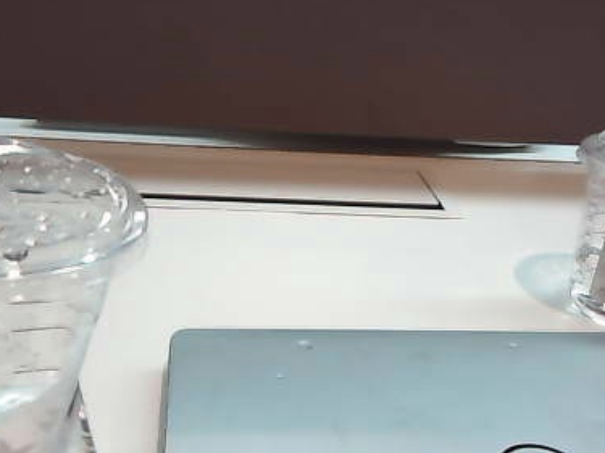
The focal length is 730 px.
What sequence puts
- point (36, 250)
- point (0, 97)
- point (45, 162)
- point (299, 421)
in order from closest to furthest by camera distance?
point (36, 250)
point (45, 162)
point (299, 421)
point (0, 97)

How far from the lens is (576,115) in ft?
2.488

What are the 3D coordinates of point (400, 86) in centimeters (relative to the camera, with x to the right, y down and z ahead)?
(9.5, -13.5, 72.4)

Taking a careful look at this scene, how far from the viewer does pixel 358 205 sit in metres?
0.627

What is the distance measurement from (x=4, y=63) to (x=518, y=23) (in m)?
0.475

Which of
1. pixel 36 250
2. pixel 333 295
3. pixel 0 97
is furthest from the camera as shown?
pixel 0 97

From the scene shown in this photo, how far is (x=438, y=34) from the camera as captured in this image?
0.703 m

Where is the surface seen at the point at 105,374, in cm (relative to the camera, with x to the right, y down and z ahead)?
(-10.4, 7.8, 38.0)

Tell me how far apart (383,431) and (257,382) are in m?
0.066

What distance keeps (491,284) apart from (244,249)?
0.177 m

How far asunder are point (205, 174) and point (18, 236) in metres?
0.460

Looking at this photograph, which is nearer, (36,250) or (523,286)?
(36,250)

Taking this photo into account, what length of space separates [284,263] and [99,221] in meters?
0.302

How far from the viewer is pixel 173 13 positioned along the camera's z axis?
0.666 metres

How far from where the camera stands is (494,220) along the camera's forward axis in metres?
0.623

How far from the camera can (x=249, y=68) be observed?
2.290ft

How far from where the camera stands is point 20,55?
0.670 m

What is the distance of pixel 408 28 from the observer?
2.285 ft

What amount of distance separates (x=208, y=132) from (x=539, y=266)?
0.343m

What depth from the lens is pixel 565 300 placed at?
19.81 inches

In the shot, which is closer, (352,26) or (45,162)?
(45,162)

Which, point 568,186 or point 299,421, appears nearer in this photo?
point 299,421

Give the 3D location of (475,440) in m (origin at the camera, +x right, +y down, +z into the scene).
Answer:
(0.078, 0.097, 0.329)
